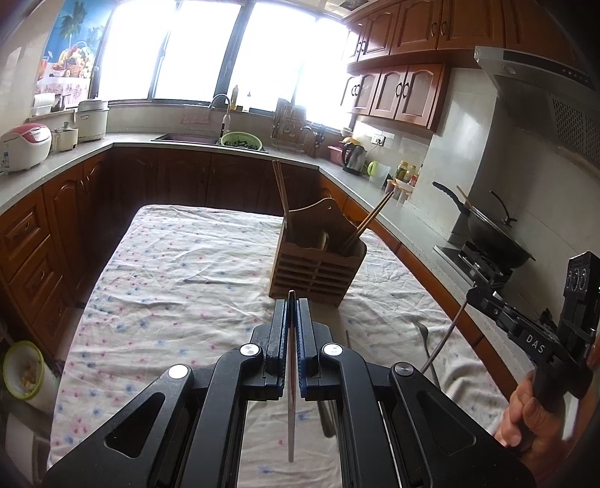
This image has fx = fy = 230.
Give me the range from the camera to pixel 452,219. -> around 857 mm
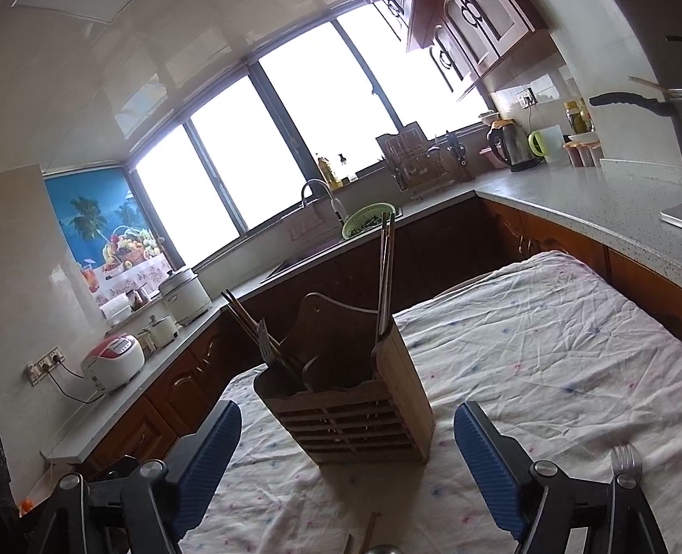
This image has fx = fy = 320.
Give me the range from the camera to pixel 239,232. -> around 2336 mm
